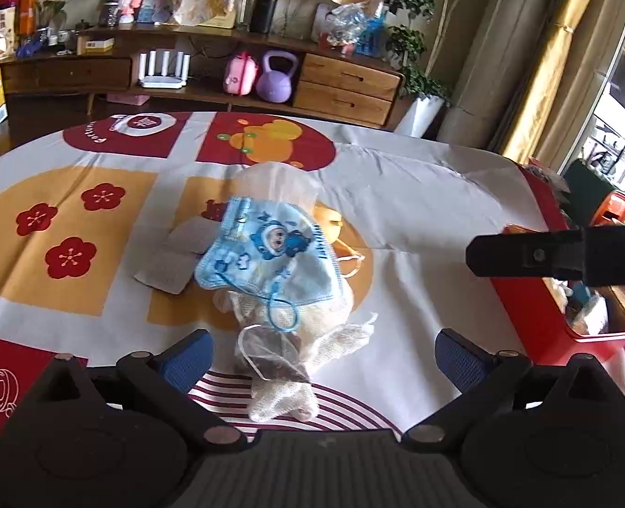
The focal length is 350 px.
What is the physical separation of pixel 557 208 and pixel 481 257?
582 mm

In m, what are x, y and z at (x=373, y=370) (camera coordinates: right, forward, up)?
(0.048, 0.262, -0.092)

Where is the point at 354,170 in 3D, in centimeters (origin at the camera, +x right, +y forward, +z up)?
(6.4, 52.0, 12.7)

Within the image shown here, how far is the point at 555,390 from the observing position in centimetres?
6.3

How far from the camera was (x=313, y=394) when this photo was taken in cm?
22.7

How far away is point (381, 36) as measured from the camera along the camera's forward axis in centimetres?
165.3

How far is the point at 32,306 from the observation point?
217 mm

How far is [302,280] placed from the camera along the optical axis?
25.9 centimetres

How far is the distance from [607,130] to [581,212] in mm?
1593

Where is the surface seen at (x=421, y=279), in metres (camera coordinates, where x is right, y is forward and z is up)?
(0.116, 0.360, -0.027)

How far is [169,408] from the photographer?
6.7cm

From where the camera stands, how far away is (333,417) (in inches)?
8.90

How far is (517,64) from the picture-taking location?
1.419 m

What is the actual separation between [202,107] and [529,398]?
1873 millimetres

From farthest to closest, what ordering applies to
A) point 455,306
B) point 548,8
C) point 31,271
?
point 548,8 > point 455,306 > point 31,271

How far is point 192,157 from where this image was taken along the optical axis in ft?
1.445

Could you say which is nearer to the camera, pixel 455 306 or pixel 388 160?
pixel 455 306

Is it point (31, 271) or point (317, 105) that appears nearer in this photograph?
point (31, 271)

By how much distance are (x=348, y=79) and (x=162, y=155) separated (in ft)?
4.548

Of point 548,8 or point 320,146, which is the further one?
point 548,8

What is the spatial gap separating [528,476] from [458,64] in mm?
2126

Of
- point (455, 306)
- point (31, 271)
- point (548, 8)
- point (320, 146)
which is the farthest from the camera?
point (548, 8)

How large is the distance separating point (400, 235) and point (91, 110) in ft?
5.880
